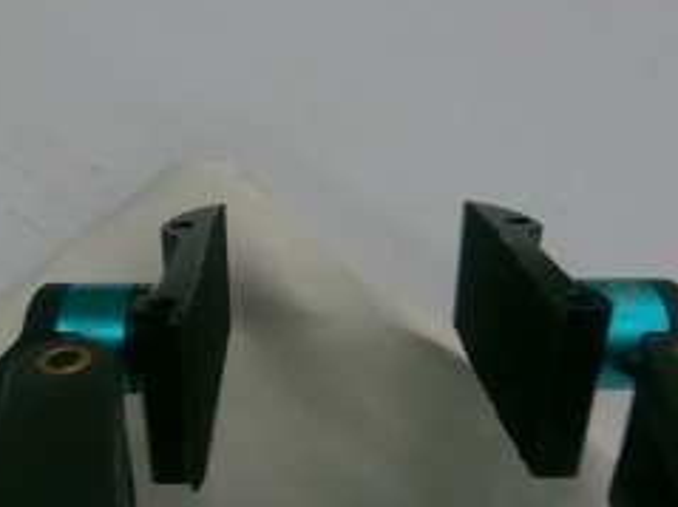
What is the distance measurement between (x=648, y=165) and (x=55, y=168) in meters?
0.152

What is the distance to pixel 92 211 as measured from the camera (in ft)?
0.475

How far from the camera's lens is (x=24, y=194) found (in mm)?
146

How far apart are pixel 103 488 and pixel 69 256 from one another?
98 mm

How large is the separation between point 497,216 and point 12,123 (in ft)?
0.420

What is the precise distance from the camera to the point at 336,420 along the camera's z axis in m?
0.127

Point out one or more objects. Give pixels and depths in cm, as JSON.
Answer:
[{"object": "cloth", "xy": [251, 290], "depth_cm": 13.8}]

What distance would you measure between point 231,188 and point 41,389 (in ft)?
0.293

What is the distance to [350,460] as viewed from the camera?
0.124 m

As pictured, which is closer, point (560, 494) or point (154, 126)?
point (560, 494)

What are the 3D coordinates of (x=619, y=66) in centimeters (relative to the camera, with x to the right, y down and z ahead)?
(7.8, -5.2, 18.0)

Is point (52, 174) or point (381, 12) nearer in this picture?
point (52, 174)

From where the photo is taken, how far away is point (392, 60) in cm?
17.6

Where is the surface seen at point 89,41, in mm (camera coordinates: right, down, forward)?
(-72, -61, 172)

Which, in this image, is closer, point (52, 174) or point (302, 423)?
point (302, 423)

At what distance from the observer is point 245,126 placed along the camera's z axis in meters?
0.160

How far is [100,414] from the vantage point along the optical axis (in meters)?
0.061

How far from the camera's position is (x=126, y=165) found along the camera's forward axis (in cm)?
15.2
